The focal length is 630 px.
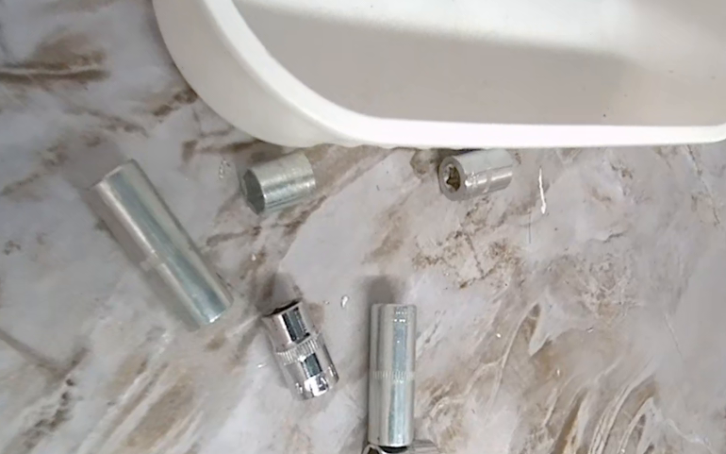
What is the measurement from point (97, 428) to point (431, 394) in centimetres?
11.9

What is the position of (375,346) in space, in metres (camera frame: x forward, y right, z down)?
(0.224, 0.005, 0.041)

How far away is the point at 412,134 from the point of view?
167 millimetres

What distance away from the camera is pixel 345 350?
22.7cm

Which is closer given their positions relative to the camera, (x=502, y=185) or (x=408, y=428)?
(x=408, y=428)

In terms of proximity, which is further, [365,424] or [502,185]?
[502,185]

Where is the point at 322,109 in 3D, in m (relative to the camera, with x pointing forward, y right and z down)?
(0.156, -0.009, -0.024)

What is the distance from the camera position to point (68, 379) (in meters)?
0.183

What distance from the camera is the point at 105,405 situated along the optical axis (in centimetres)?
18.6

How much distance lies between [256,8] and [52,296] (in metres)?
0.104

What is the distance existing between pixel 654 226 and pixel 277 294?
8.13 inches

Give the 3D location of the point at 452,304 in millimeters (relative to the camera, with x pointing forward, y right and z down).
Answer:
(251, 36, 30)

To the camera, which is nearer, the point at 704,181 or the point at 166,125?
the point at 166,125

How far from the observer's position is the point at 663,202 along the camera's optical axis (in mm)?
323

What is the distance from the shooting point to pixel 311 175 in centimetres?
21.0

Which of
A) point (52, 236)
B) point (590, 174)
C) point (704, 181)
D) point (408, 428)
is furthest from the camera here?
point (704, 181)

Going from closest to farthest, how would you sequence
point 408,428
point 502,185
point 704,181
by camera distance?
point 408,428 → point 502,185 → point 704,181

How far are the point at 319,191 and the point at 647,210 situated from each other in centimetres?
18.2

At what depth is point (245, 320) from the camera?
210 mm

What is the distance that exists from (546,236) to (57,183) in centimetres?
19.1

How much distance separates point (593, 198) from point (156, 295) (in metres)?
0.201

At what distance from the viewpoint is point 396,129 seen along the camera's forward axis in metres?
0.165

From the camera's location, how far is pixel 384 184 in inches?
9.47
